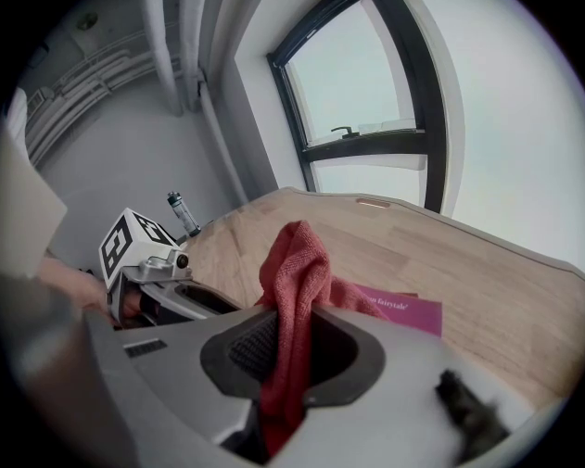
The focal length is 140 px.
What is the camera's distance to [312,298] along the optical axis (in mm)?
94

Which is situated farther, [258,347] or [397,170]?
[397,170]

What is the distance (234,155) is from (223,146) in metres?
0.141

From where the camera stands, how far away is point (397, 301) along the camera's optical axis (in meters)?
0.094

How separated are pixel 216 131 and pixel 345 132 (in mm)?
1262

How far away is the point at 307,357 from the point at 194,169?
2.050 metres

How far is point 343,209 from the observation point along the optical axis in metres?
0.405

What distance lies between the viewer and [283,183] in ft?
3.474

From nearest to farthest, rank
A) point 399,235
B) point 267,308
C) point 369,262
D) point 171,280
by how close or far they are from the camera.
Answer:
1. point 267,308
2. point 171,280
3. point 369,262
4. point 399,235

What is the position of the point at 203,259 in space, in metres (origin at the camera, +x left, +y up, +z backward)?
(0.292, -0.082, -0.409)

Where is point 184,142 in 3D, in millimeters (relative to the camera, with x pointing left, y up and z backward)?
(1334, 1129, -1270)

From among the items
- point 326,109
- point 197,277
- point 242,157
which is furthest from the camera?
point 242,157

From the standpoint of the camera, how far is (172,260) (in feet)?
0.446

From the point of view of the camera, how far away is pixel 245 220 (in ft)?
1.968

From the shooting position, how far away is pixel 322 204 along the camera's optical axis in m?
0.489

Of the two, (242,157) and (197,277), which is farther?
(242,157)

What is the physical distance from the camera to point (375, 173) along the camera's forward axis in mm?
700

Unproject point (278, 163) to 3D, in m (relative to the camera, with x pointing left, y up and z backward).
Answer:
(0.106, 0.537, -0.991)

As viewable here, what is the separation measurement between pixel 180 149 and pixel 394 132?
209.1cm

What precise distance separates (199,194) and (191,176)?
0.816ft

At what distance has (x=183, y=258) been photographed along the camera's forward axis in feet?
0.495

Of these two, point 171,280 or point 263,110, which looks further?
point 263,110

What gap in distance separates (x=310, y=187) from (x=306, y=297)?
118.0 cm
